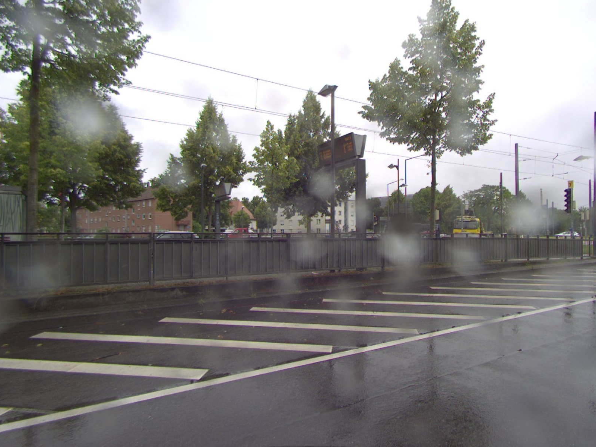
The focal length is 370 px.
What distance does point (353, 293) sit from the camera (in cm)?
844

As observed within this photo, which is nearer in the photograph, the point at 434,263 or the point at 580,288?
the point at 580,288

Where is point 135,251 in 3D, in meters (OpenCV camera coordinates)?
(-2.90, 0.49, 6.66)

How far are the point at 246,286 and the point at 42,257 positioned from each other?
3477mm

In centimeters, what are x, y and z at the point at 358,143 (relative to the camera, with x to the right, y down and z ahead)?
(158, -201, 962)

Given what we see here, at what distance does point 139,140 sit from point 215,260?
874 inches

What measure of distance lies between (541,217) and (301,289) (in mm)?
34816

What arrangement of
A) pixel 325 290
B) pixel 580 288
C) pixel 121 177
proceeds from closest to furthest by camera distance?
pixel 325 290, pixel 580 288, pixel 121 177

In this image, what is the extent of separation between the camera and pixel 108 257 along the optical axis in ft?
21.2

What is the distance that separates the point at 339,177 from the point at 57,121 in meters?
26.4

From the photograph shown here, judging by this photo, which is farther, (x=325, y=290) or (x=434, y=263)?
(x=434, y=263)

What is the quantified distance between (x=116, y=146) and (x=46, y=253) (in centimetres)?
2153

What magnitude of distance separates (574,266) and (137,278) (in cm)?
1457

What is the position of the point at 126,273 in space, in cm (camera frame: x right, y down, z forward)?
(-302, 84, 656)

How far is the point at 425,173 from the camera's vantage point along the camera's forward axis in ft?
37.8

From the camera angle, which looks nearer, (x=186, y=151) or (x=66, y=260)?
(x=66, y=260)

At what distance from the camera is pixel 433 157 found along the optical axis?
11.4 metres

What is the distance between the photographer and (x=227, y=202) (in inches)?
1309

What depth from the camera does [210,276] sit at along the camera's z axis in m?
7.47

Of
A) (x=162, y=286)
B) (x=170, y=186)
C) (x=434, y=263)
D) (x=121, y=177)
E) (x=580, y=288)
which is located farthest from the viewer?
(x=170, y=186)

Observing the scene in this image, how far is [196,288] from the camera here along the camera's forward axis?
6996mm

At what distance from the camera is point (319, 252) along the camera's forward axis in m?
8.66

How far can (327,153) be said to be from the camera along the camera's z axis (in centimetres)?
1049
